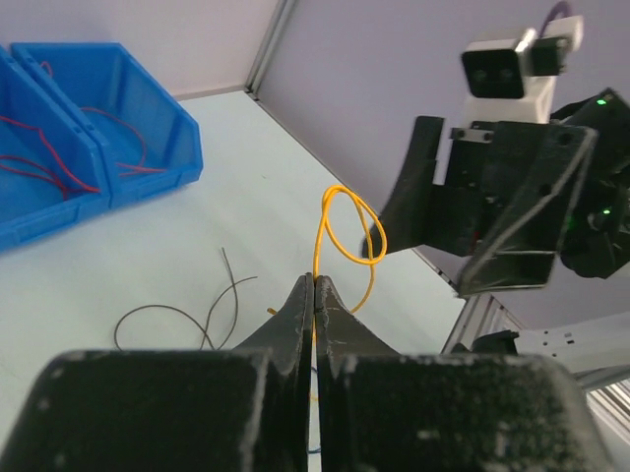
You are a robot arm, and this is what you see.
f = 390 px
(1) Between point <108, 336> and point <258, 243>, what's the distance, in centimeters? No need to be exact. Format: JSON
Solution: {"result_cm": 27}
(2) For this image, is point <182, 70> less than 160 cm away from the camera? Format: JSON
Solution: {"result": true}
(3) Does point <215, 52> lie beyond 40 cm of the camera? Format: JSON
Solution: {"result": true}
